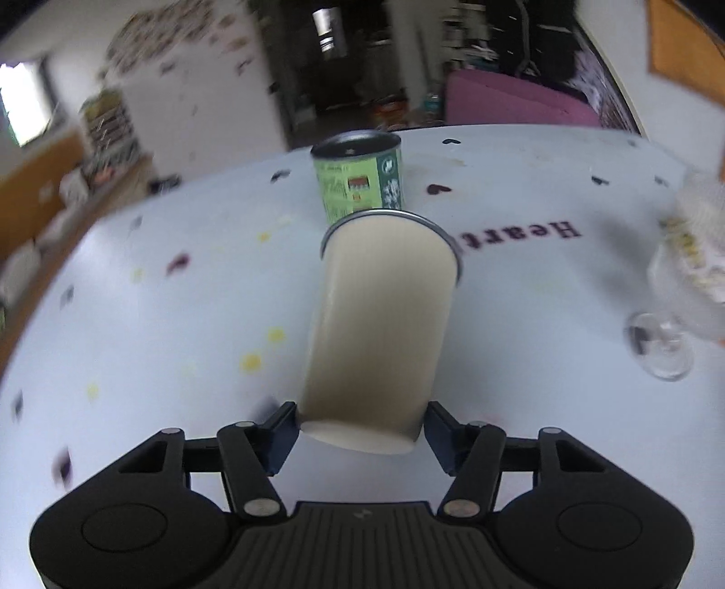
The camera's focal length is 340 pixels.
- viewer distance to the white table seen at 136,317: 25.8cm
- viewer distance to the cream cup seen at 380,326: 12.8cm
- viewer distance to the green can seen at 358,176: 21.6cm
